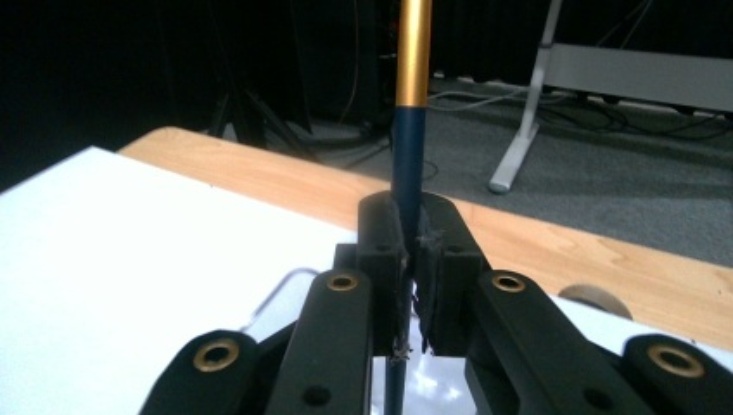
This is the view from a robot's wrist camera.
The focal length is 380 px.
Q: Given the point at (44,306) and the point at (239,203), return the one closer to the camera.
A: The point at (44,306).
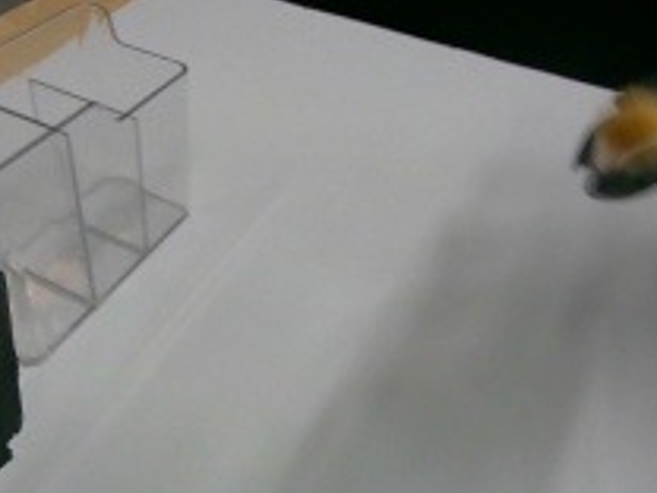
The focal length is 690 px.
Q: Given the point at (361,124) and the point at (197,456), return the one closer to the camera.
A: The point at (197,456).
